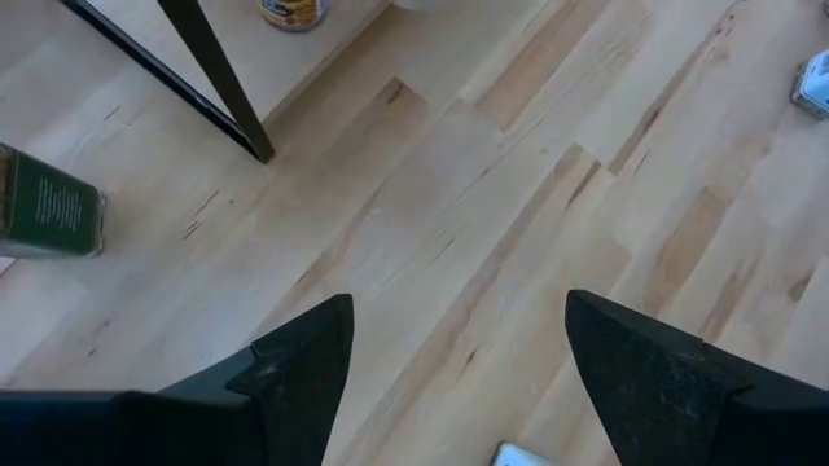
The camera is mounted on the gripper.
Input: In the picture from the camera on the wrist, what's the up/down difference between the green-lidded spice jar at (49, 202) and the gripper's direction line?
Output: 0.1 centimetres up
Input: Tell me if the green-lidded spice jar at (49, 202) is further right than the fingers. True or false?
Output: false
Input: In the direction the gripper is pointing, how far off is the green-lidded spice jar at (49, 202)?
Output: 10.1 centimetres
